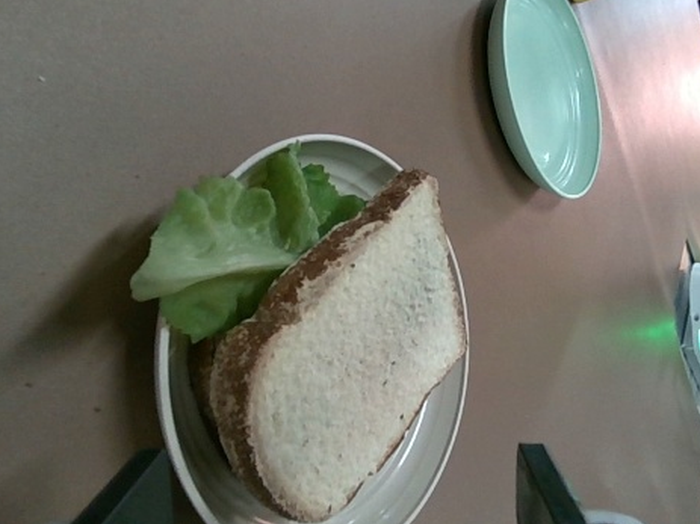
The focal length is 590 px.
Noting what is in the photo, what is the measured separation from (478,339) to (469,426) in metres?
0.060

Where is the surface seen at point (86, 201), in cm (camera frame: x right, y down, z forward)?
(-9.6, -2.2, 22.0)

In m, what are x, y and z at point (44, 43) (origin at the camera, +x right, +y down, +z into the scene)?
(-0.109, -0.079, 0.212)

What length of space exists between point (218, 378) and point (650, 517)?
650 mm

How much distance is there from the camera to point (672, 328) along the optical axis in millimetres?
808

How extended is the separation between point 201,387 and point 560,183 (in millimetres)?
396

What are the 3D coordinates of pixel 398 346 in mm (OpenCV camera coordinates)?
(22, 38, 269)

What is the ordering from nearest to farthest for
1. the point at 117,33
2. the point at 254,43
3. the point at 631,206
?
the point at 117,33, the point at 254,43, the point at 631,206

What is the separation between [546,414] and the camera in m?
0.481

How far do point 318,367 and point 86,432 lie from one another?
0.084 metres

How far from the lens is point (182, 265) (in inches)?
7.82

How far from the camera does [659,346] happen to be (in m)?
0.752

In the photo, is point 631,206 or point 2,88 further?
point 631,206

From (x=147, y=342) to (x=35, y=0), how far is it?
13.1 cm

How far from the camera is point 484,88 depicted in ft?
1.486

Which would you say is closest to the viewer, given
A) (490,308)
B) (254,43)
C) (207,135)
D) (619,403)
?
(207,135)

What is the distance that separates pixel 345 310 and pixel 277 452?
5.9cm

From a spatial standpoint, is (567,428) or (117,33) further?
(567,428)

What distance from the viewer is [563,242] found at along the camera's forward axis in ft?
1.768

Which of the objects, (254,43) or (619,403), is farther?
(619,403)

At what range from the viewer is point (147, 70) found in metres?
0.241

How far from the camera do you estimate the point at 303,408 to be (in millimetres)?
225

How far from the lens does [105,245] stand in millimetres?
224
